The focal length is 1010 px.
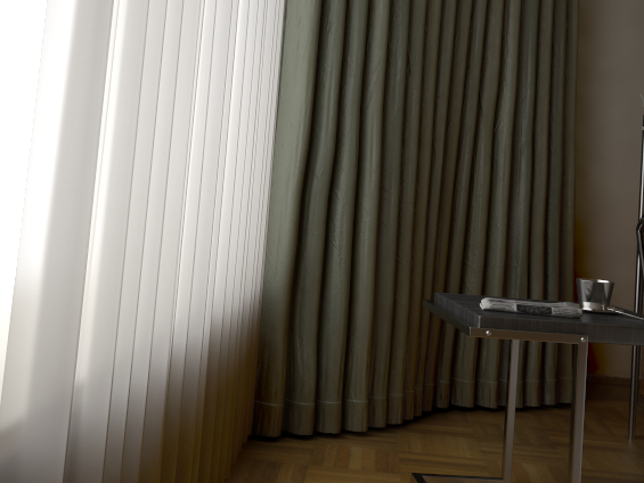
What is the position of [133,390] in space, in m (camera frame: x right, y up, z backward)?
(-0.27, -0.21, -1.52)

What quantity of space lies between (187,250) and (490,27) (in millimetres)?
2265

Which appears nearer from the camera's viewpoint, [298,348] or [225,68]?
[225,68]

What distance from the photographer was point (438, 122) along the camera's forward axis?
3594mm

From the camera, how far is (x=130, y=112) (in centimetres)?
129

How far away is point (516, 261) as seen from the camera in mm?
3936

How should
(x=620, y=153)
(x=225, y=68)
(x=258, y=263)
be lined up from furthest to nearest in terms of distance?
(x=620, y=153) > (x=258, y=263) > (x=225, y=68)

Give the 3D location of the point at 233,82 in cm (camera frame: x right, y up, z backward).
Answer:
(-20, 36, -229)

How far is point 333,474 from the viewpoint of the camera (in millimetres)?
2911

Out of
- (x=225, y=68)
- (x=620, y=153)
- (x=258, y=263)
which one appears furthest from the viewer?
(x=620, y=153)

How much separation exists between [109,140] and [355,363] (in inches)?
85.0

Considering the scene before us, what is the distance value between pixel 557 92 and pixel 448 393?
4.13 feet

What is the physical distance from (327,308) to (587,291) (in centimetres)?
93

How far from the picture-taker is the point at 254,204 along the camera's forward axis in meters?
2.74

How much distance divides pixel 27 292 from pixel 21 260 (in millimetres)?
46

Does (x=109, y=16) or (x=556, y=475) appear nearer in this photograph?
(x=109, y=16)

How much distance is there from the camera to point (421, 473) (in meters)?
2.92

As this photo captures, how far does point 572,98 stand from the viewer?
409 centimetres

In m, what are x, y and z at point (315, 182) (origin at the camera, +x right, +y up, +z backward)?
(-0.02, 0.19, -3.22)

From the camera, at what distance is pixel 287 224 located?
316 cm

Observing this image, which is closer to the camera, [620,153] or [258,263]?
[258,263]

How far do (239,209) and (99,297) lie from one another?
3.76ft

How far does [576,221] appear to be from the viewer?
14.2 feet
